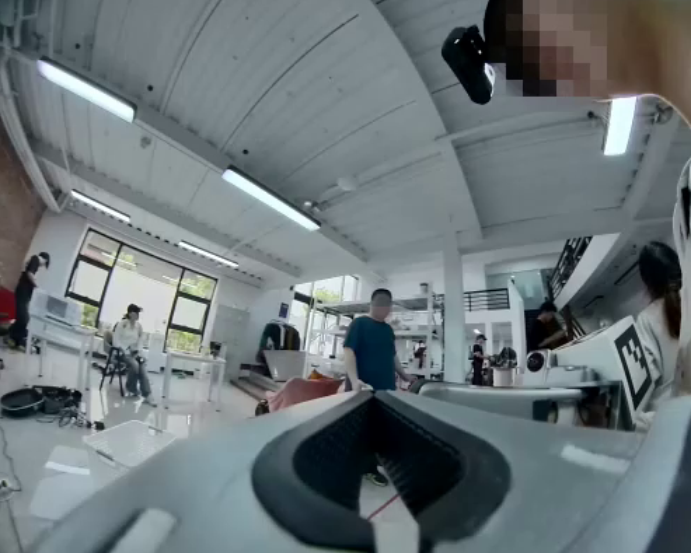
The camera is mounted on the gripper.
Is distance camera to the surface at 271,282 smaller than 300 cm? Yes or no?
no
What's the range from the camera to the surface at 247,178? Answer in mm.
1823
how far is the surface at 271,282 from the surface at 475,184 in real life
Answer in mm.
5380
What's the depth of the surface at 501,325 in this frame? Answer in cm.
636.6
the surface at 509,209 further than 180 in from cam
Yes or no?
no
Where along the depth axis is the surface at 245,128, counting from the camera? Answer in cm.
166.7
